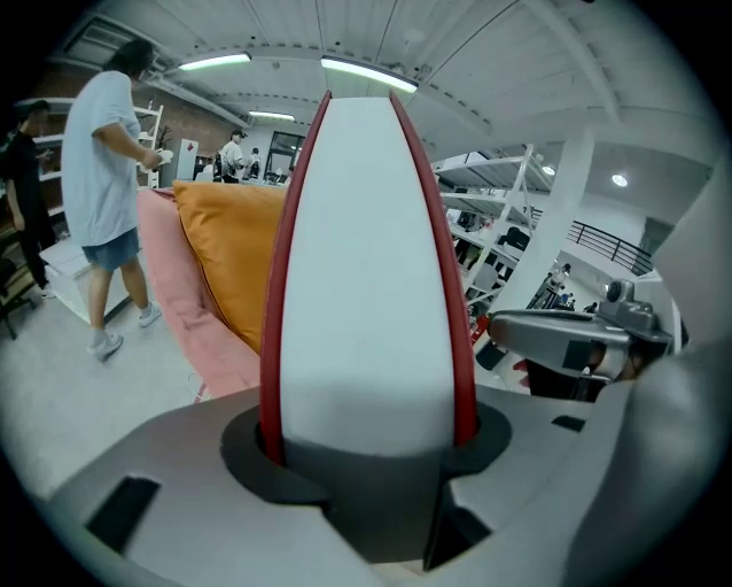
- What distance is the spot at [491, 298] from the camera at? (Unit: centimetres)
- I'd estimate 170.1cm.
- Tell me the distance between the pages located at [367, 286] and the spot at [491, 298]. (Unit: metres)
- That's roughly 2.170m.
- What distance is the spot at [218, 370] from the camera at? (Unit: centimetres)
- 23.4cm.
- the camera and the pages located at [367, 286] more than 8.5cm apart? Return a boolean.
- false
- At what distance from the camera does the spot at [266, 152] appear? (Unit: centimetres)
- Around 391.4cm.
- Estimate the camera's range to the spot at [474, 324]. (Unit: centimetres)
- The spot at [474, 324] sits about 157.0cm away.
